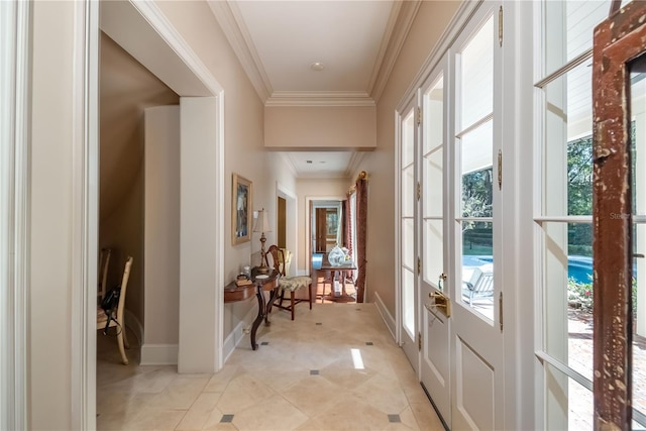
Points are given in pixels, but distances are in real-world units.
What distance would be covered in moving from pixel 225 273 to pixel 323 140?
224cm

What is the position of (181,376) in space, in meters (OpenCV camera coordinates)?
(-1.14, 1.30, 2.23)

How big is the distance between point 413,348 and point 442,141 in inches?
65.0

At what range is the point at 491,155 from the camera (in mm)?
1236

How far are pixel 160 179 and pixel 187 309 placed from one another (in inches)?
45.2

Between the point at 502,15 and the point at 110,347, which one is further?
the point at 110,347

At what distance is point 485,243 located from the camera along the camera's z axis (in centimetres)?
129

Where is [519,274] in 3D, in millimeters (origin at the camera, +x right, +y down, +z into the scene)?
(718, 214, 1013)

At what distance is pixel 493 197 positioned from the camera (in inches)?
46.8

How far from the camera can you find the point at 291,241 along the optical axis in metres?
7.83

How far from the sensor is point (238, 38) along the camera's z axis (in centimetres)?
253

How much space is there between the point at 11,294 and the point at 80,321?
21cm

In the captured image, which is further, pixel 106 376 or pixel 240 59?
pixel 240 59

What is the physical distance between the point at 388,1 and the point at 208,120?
1.69 metres

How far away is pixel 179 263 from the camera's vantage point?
2416 mm

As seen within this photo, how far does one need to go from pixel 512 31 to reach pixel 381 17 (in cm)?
164

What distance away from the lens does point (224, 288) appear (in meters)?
2.40

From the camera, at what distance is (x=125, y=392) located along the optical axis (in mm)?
2035

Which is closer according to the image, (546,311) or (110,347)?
(546,311)

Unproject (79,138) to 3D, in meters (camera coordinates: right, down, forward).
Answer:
(-0.84, -0.26, 0.95)

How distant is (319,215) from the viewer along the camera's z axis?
36.0 feet

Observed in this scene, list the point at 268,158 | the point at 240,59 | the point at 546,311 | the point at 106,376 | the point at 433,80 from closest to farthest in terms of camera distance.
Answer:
the point at 546,311, the point at 433,80, the point at 106,376, the point at 240,59, the point at 268,158

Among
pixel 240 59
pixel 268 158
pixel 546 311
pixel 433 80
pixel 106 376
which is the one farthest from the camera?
pixel 268 158
